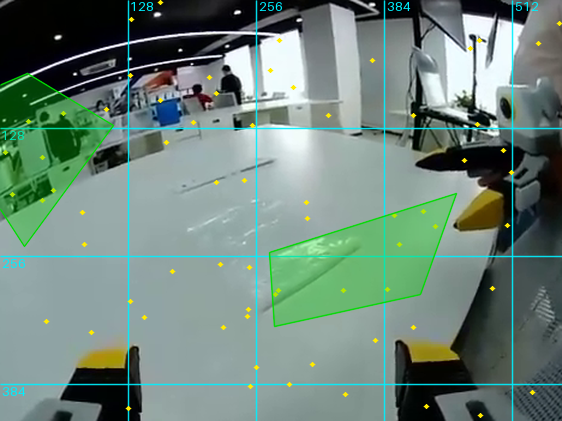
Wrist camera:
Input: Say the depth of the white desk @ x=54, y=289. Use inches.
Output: 11.1
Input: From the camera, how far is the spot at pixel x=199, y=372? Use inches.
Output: 7.4
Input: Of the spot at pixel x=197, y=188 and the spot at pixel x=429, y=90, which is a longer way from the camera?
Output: spot at pixel x=429, y=90
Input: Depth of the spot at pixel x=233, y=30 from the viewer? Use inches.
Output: 187.9
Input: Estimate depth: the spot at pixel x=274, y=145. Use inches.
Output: 37.4
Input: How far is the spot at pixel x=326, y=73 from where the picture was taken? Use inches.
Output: 145.7
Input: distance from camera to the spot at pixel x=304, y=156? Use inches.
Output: 31.0
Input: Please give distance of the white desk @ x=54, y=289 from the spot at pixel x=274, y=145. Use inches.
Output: 33.1
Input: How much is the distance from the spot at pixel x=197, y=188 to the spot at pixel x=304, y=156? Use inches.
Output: 13.8
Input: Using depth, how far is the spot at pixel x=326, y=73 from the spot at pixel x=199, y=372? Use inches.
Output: 170.4
